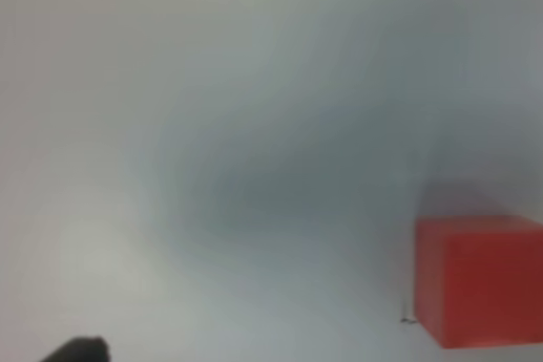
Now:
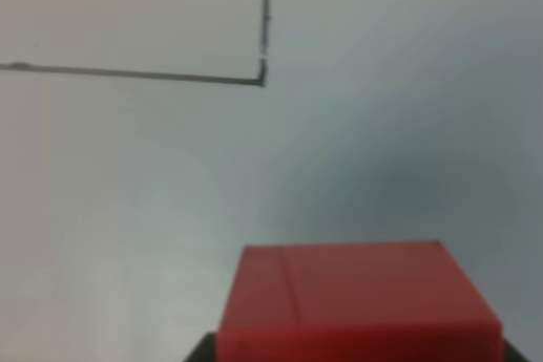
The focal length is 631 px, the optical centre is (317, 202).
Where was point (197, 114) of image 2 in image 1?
out of view
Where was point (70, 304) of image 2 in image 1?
out of view
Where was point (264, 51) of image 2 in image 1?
out of view
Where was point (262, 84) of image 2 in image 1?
out of view
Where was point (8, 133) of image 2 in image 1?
out of view
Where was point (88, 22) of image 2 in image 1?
out of view
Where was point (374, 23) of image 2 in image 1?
out of view
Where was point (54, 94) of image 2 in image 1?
out of view
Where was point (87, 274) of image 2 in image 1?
out of view
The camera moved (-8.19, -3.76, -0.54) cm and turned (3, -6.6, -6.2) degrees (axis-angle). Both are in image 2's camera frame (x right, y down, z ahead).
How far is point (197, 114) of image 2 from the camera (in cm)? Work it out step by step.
Same point in image 1: out of view, so can't triangulate
Estimated depth ≈ 24.1 cm
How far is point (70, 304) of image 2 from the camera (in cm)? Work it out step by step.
Same point in image 1: out of view, so can't triangulate
Estimated depth ≈ 24.3 cm
